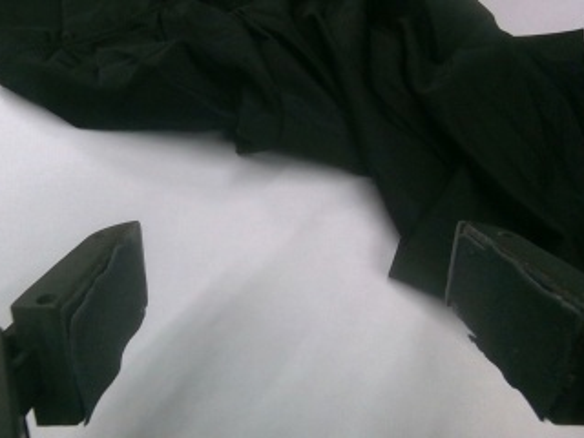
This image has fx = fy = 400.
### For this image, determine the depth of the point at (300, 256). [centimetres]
15.5

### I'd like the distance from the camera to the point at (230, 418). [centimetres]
11.8

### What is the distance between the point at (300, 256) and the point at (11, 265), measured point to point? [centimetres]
10.3

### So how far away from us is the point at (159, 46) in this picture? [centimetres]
17.0

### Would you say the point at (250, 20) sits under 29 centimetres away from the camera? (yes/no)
Yes.

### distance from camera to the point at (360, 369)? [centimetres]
13.5

